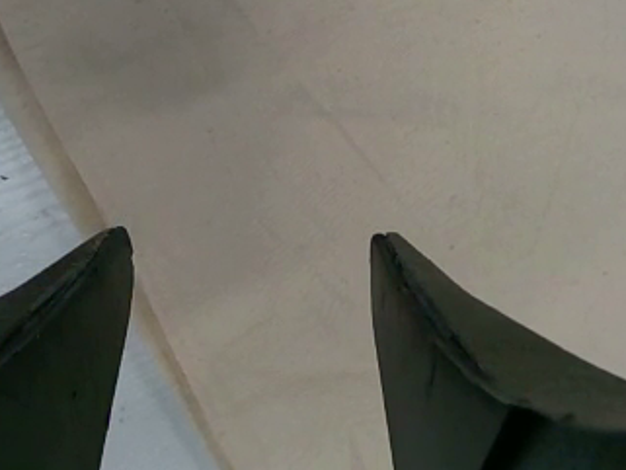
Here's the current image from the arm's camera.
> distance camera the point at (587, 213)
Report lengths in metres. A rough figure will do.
approx. 0.27 metres
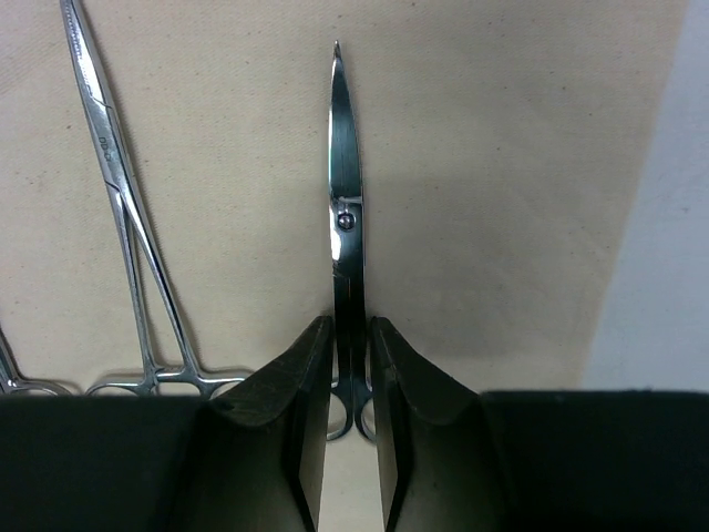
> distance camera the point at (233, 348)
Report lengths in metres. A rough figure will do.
approx. 0.15 metres
